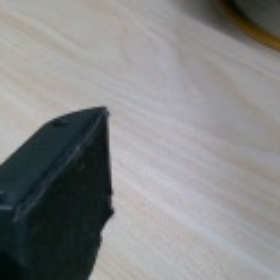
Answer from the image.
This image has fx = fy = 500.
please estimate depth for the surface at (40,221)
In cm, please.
about 6.9 cm
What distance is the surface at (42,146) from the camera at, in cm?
about 8.1 cm
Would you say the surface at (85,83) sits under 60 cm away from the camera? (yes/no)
yes
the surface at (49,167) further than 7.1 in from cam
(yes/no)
no
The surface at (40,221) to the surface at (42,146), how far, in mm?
about 16 mm
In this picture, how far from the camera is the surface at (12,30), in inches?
about 11.6 in
